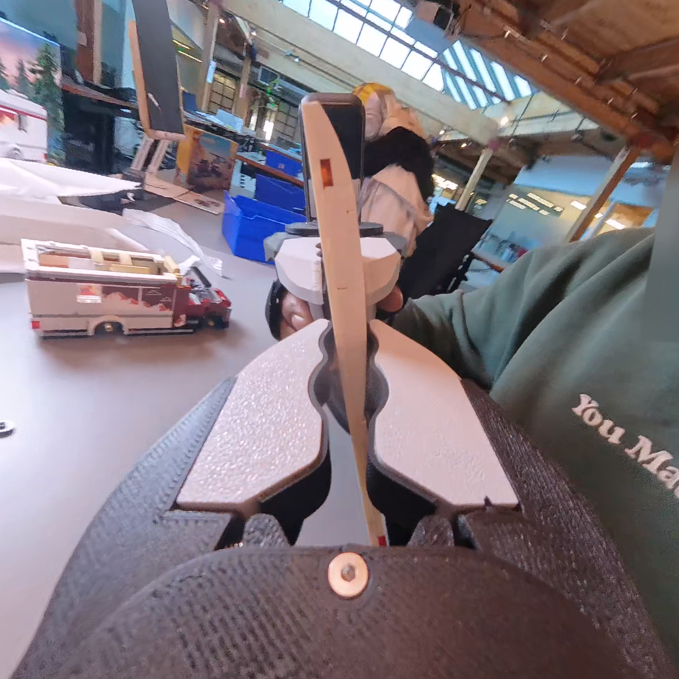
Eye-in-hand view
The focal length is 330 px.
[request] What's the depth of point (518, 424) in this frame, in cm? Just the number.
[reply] 29.5
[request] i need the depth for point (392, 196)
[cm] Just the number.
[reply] 100.7
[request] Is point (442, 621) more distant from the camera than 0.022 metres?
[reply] Yes.
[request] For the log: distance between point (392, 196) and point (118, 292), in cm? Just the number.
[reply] 86.8
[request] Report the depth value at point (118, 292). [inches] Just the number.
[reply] 12.8
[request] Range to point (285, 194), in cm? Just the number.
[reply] 151.6
